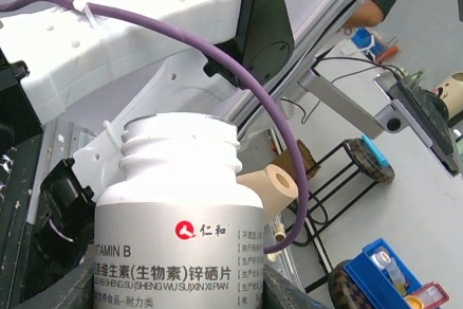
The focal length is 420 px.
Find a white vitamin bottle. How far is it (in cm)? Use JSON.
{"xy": [181, 251], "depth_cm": 10.1}
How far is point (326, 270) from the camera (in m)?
2.66
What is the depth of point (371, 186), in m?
2.56
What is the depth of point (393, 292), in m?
1.17
